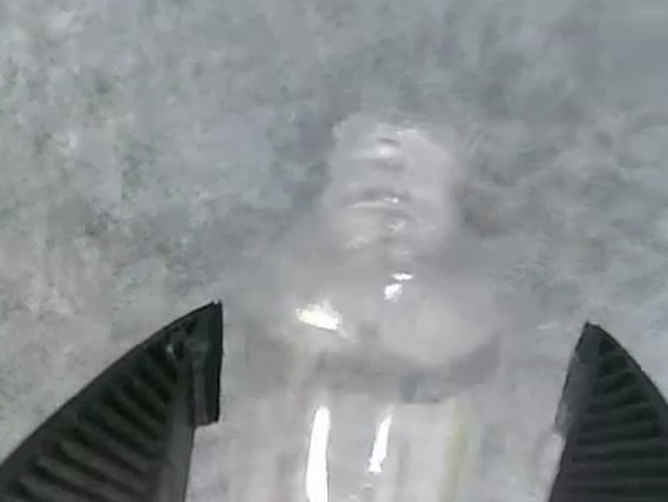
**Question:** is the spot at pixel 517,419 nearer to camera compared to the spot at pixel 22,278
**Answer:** nope

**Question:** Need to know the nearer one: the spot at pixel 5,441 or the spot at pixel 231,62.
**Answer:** the spot at pixel 231,62

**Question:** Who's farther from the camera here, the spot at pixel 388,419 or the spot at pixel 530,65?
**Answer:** the spot at pixel 388,419

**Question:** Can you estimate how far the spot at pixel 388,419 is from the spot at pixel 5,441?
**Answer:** about 7.6 cm

